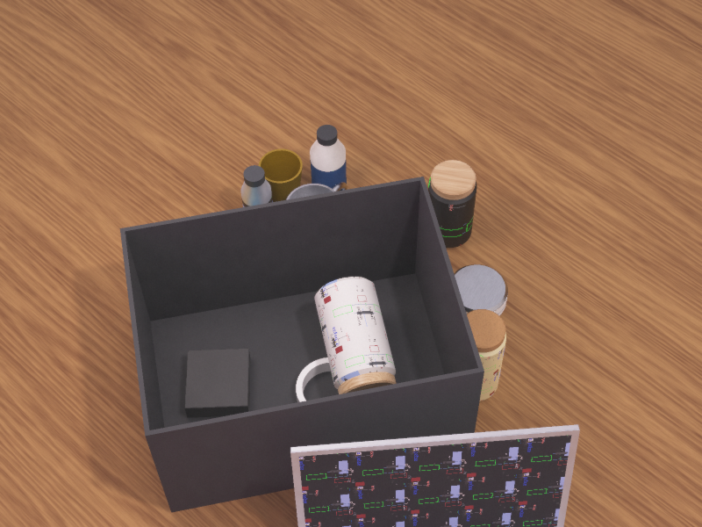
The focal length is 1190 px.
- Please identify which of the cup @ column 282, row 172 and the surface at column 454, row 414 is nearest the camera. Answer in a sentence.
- Comparing the cup @ column 282, row 172 with the surface at column 454, row 414, the nearer to the camera is the surface at column 454, row 414.
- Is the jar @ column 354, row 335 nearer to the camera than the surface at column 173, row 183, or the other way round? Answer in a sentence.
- Of the surface at column 173, row 183 and the jar @ column 354, row 335, the shallower in depth is the jar @ column 354, row 335.
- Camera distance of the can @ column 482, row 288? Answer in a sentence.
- The scene depth at the can @ column 482, row 288 is 1.69 metres.
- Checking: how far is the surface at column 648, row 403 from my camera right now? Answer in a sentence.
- From where the picture was taken, the surface at column 648, row 403 is about 1.62 metres away.
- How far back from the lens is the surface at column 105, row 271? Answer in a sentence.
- From the look of it, the surface at column 105, row 271 is 1.76 metres from the camera.
